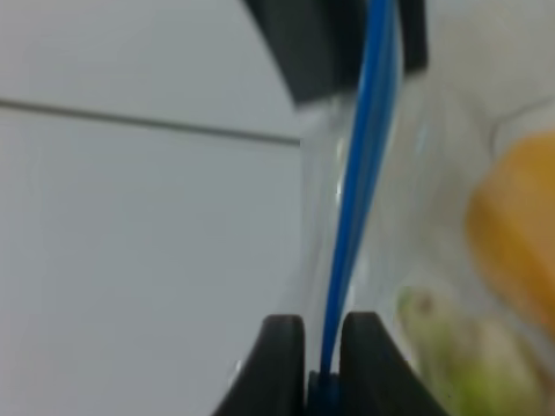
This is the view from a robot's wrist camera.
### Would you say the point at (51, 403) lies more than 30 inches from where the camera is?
no

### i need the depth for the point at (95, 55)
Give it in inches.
21.9 inches

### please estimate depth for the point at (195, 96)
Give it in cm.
57.5 centimeters

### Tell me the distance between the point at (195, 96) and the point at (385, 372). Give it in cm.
49.7 centimeters

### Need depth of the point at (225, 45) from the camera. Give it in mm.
568 millimeters

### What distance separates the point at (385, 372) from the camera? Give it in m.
0.098 meters

